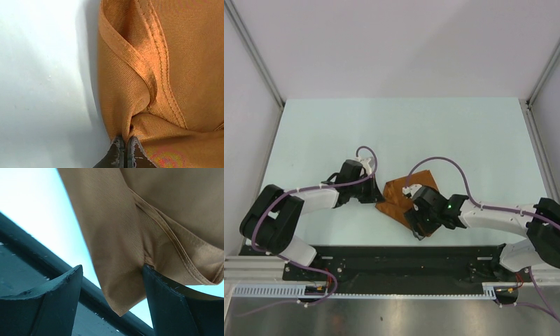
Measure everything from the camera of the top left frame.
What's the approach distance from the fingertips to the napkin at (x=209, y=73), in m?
0.072

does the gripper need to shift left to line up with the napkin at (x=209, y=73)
no

